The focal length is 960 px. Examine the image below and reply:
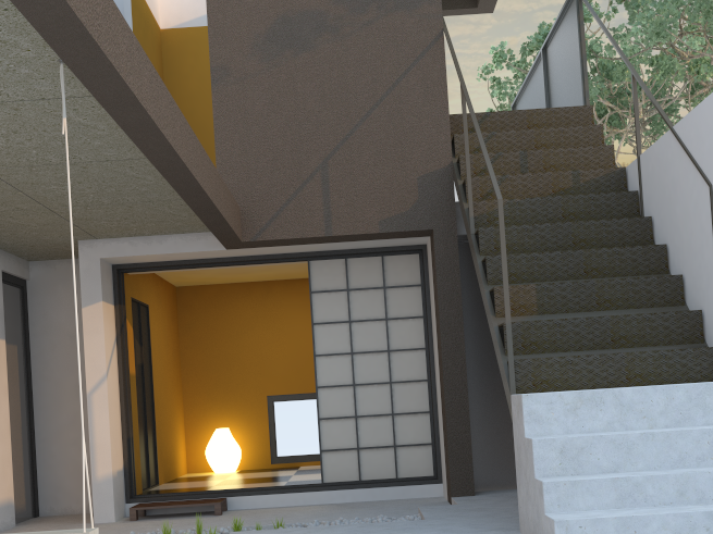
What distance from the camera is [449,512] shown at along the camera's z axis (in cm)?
600

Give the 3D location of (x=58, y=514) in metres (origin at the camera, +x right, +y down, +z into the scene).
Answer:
(-2.54, 2.11, 7.99)

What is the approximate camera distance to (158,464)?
29.2 ft

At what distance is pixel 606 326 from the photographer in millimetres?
5358

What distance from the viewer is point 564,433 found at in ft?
15.4

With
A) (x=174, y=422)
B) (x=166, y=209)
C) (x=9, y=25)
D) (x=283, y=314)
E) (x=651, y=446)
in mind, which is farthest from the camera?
(x=283, y=314)

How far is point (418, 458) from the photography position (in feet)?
25.3

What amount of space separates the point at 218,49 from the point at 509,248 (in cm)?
276

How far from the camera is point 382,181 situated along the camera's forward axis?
722 cm

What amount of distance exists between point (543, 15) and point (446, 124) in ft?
44.3

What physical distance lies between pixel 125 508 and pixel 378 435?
6.94 ft

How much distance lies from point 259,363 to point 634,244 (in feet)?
17.4

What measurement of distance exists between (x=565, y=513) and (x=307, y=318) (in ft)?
21.4

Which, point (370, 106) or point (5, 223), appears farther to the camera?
point (370, 106)

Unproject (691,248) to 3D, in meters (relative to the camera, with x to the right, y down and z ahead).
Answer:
(1.91, -0.10, 5.54)

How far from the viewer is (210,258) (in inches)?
308

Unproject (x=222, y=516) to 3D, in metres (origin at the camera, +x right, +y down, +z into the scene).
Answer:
(-1.02, 1.89, 7.15)

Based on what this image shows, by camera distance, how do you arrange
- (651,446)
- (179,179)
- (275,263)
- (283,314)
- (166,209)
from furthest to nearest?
1. (283,314)
2. (275,263)
3. (166,209)
4. (179,179)
5. (651,446)

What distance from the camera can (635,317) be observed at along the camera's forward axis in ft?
17.6

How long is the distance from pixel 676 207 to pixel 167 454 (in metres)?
5.64

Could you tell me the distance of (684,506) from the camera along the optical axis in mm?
4245

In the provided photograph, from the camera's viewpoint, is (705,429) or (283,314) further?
(283,314)

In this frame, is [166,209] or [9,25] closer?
[9,25]
